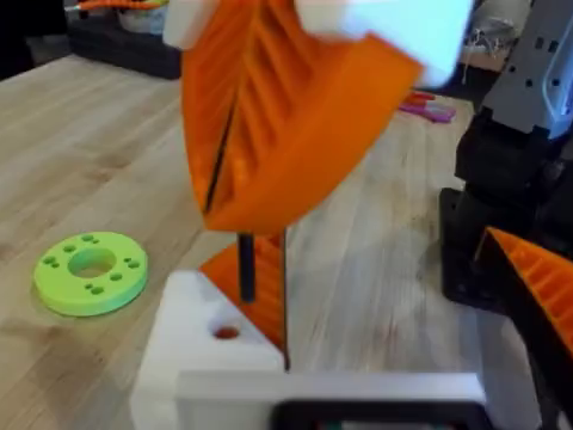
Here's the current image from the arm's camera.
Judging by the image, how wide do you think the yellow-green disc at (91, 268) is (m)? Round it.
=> Around 0.09 metres across.
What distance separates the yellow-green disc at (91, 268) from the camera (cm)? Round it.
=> 39 centimetres from the camera.
